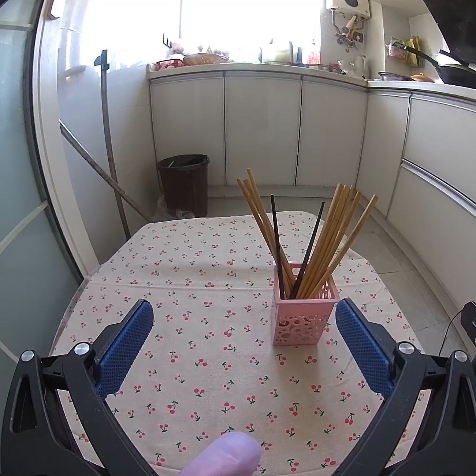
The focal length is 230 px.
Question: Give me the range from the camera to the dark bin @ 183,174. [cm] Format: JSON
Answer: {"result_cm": 93.7}

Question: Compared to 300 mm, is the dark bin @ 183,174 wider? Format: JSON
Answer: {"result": false}

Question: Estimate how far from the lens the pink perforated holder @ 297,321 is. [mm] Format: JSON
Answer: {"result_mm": 263}

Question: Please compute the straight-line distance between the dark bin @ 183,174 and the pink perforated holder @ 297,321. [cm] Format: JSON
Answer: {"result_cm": 84.5}

